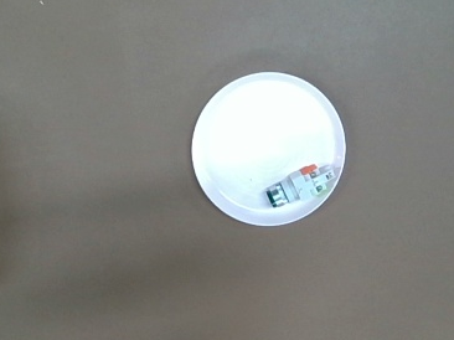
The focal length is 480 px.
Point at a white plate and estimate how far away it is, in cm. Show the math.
Pixel: (269, 124)
Edges: (268, 72), (268, 225)
Size in the image = 225 - 72 = 153 px
True size: about 18.4 cm
Depth = focal length * true size / size in the image = 480 * 18.4 / 153 = 57.7 cm
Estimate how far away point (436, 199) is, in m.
0.602
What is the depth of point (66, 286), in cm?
64.2
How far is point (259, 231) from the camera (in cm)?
61.8
